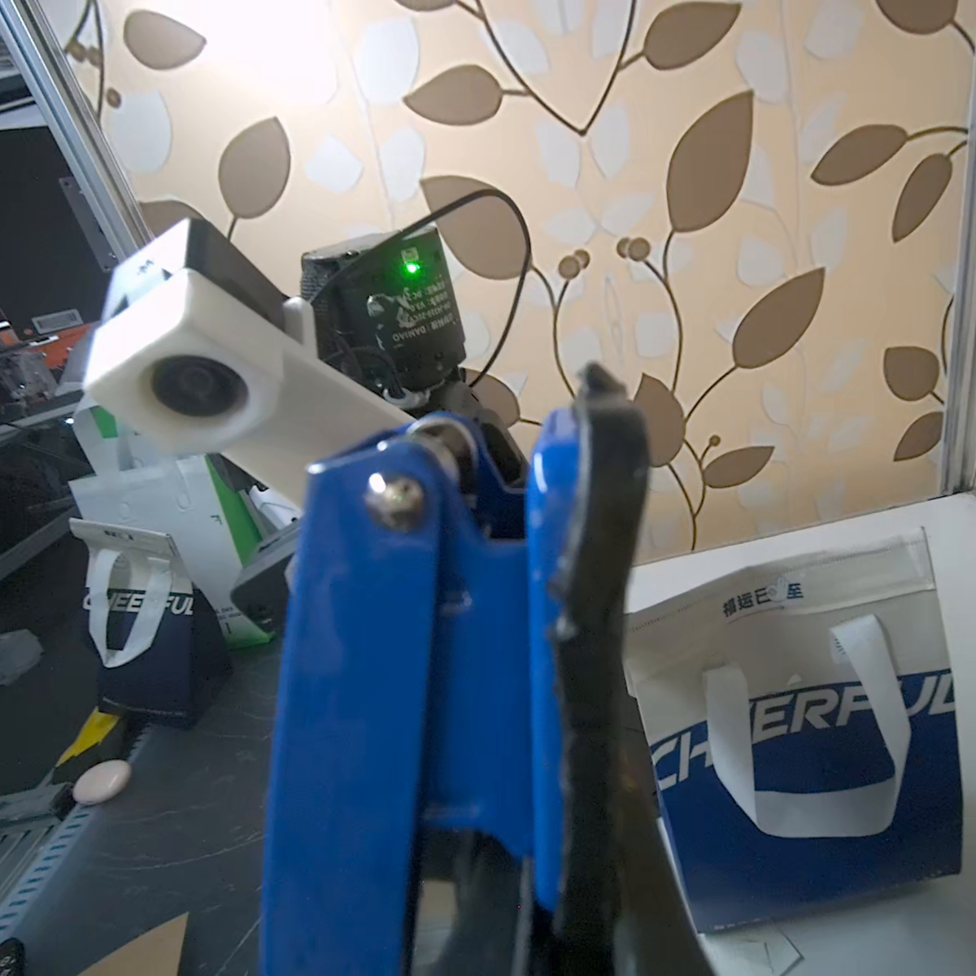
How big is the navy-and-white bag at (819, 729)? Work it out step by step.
Actual span ≈ 18.8 cm
Edge pixels: (655, 768), (954, 697)
Apparent span = √((954 − 655)² + (768 − 697)²) = 307 px
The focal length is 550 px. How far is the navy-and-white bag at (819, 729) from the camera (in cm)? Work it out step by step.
Distance from the camera = focal length × actual span ÷ apparent span = 550 × 18.8 ÷ 307 = 33.7 cm
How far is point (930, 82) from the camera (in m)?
0.63
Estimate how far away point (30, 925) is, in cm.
55.0
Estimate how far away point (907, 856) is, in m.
0.38
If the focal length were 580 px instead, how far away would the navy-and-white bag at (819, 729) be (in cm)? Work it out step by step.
Distance from the camera = focal length × actual span ÷ apparent span = 580 × 18.8 ÷ 307 = 35.5 cm
